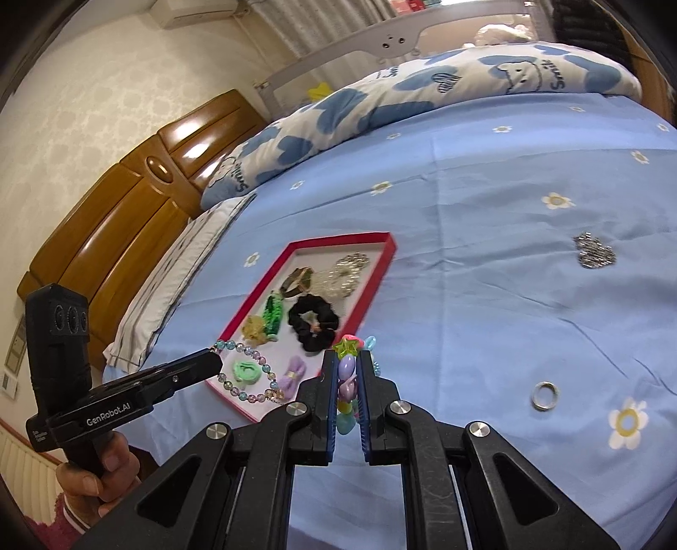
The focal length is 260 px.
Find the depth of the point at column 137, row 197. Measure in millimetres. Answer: about 844 mm
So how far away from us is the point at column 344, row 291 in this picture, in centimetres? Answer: about 34.0 cm
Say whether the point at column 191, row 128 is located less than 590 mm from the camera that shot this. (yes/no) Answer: no
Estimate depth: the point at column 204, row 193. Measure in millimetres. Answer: about 993 mm
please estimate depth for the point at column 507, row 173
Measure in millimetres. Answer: about 337 mm
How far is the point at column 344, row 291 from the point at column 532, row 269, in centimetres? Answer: about 23.3 cm
